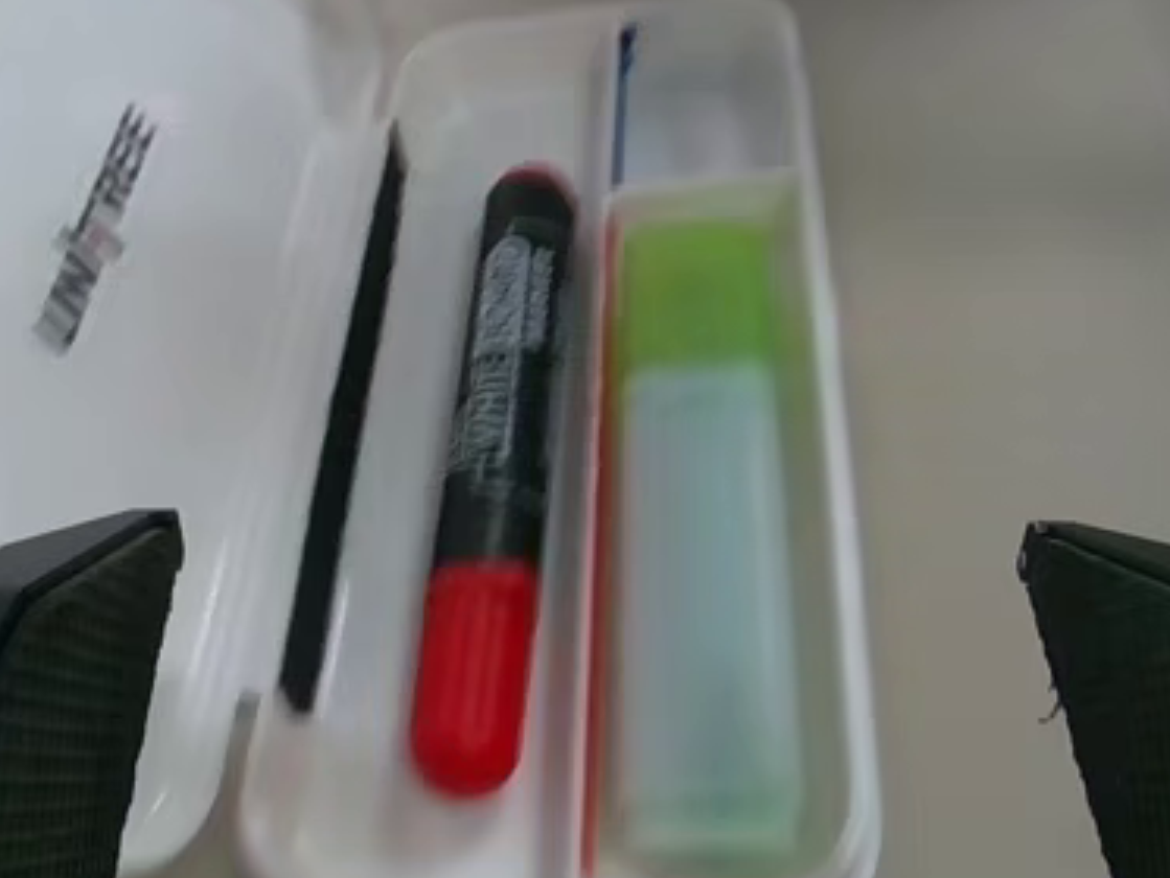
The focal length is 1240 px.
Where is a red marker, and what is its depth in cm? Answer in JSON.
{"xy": [472, 688], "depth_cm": 18.6}
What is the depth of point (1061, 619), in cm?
9.7
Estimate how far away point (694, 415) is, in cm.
20.5
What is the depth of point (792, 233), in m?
0.222
